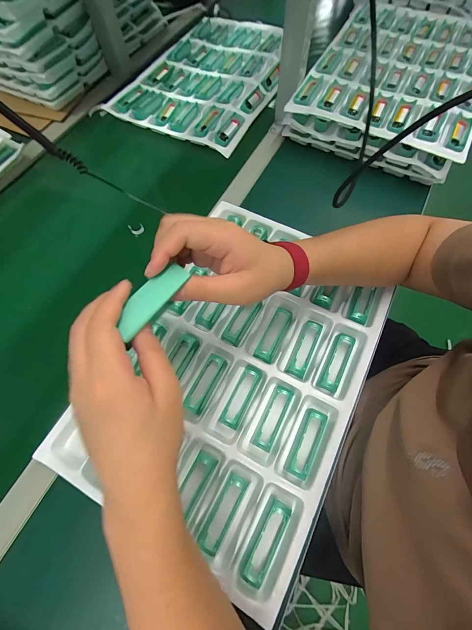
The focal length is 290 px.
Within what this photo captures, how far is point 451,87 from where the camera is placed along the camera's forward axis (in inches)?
21.03

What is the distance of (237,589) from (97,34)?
105.9 centimetres

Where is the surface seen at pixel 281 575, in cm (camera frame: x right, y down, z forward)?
(4.7, 26.8, 29.5)

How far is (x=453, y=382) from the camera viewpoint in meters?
0.280

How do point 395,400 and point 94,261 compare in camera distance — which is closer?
point 395,400

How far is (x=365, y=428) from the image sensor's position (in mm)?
398

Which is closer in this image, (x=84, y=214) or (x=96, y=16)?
(x=84, y=214)

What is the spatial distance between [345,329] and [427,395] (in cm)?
12.9

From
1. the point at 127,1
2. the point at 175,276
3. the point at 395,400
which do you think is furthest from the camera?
the point at 127,1

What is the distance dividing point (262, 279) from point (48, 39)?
2.471 ft

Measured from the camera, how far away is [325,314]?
408 mm

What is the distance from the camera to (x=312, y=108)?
515 mm

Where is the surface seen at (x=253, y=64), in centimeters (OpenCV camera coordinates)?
(4.5, -64.2, 73.3)

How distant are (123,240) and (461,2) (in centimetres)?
99.6

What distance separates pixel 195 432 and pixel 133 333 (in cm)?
19.1

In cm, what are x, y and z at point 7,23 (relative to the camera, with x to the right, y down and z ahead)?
(-42.2, -53.8, 52.8)

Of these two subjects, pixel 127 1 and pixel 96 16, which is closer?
pixel 96 16

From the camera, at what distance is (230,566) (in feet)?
1.001

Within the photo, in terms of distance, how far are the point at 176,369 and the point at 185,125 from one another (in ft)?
1.735

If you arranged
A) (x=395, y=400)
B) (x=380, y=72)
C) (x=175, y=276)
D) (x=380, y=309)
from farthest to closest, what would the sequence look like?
1. (x=380, y=72)
2. (x=380, y=309)
3. (x=395, y=400)
4. (x=175, y=276)

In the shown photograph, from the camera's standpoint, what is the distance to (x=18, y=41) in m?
0.541

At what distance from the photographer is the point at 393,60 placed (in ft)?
1.931

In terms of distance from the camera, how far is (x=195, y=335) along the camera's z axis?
1.328 ft
